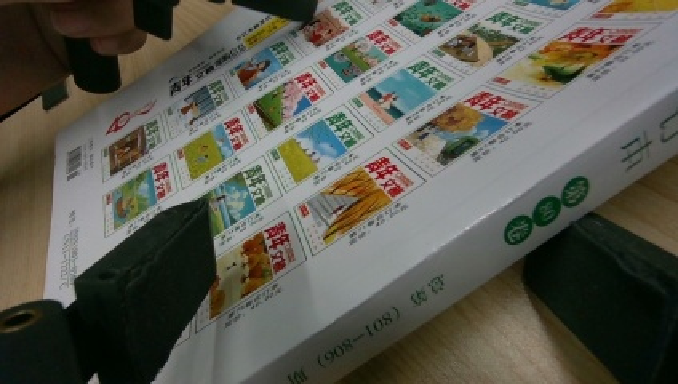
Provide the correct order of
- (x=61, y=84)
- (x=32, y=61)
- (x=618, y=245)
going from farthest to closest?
(x=61, y=84) > (x=32, y=61) > (x=618, y=245)

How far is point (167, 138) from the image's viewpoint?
6.06 inches

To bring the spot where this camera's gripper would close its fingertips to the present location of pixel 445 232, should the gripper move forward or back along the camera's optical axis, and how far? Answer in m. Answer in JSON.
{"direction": "back", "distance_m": 0.040}

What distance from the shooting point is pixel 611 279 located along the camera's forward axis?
62 mm

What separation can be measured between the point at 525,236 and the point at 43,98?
0.349m

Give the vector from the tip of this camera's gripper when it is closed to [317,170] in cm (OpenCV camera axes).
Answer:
(-1.5, -1.3, 0.1)

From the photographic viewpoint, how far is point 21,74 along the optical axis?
200 millimetres

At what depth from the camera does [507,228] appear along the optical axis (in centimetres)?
7.3

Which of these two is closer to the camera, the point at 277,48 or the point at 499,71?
the point at 499,71

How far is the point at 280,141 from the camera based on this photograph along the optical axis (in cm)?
12.7

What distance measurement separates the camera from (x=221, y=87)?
163mm

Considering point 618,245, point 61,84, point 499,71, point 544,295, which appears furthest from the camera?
point 61,84

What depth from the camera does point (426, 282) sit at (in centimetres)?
7.3

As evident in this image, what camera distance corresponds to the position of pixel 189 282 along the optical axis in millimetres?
73

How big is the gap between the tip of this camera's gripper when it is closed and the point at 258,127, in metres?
0.057

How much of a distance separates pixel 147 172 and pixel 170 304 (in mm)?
97

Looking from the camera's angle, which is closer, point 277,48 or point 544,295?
point 544,295

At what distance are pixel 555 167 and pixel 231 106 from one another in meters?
0.126

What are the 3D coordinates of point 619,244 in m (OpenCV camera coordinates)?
(0.052, 0.010, 0.063)

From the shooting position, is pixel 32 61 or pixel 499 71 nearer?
pixel 499 71

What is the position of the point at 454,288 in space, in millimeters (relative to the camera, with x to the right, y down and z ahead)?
(26, 21, 76)

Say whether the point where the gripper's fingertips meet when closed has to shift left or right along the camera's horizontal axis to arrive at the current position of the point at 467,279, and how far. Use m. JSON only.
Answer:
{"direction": "right", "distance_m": 0.020}

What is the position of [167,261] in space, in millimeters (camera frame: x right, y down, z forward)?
(-32, 13, 65)

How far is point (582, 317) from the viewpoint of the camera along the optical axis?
69mm

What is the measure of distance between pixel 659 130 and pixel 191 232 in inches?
4.03

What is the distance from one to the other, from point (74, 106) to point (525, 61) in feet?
0.946

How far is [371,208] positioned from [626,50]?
0.078 meters
